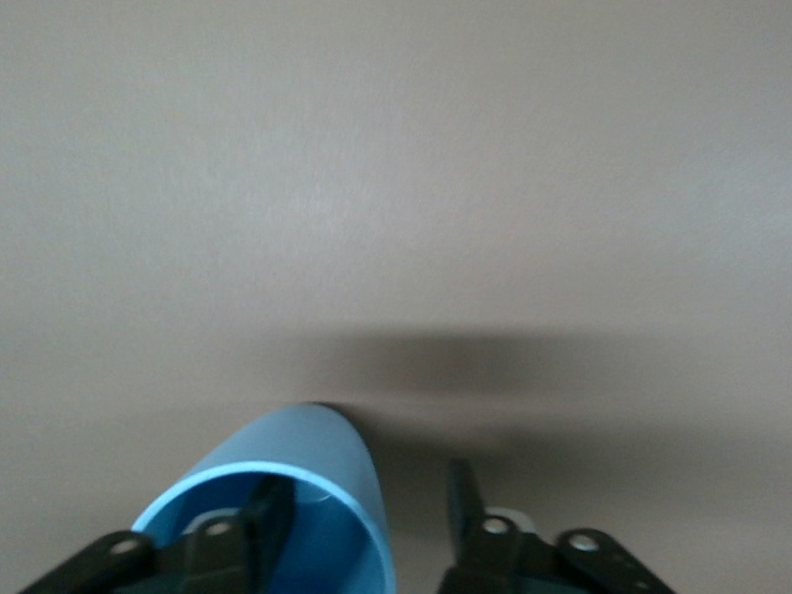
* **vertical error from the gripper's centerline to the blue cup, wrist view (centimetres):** down 4
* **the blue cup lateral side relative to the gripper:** left
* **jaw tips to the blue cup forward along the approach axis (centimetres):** 2
